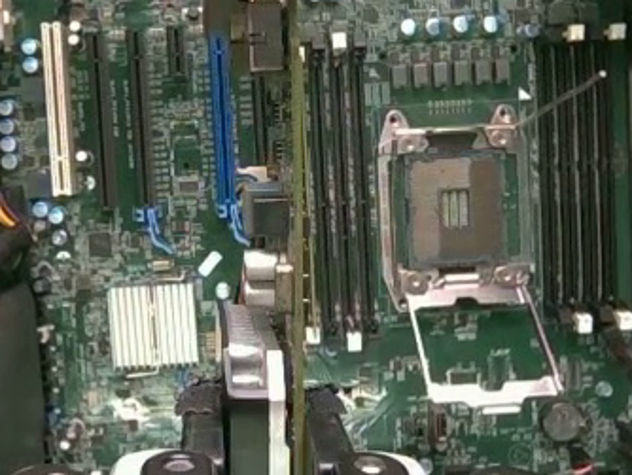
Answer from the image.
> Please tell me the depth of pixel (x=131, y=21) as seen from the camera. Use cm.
36.2 centimetres, roughly.
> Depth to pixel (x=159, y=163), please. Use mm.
That's 371 millimetres.
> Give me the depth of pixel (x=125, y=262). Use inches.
Looks like 14.8 inches.
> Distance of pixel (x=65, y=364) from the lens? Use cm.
Depth: 37.7 centimetres.
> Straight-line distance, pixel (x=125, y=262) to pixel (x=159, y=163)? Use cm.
About 5.3 centimetres apart.
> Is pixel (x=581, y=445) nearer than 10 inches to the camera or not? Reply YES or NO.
NO
